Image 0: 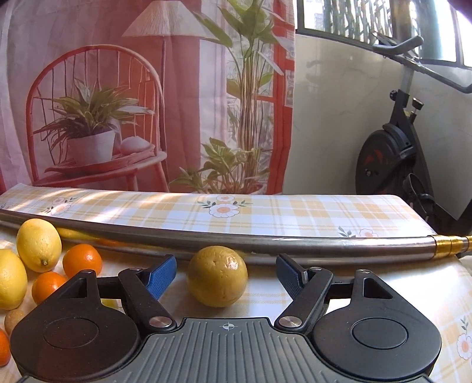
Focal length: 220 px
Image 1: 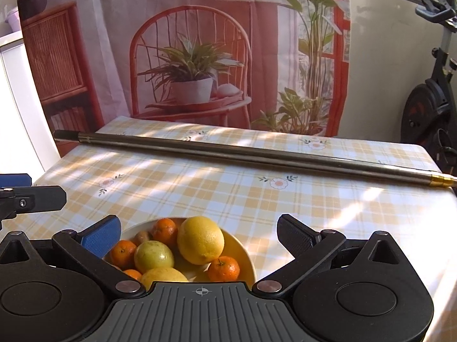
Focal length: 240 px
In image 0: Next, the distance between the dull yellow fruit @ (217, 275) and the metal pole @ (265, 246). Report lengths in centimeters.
Around 5.9 cm
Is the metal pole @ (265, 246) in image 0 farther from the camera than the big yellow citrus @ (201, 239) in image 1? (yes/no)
No
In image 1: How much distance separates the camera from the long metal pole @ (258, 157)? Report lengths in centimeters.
Around 44.1 cm
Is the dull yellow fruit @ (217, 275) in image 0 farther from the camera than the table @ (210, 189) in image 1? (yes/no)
No
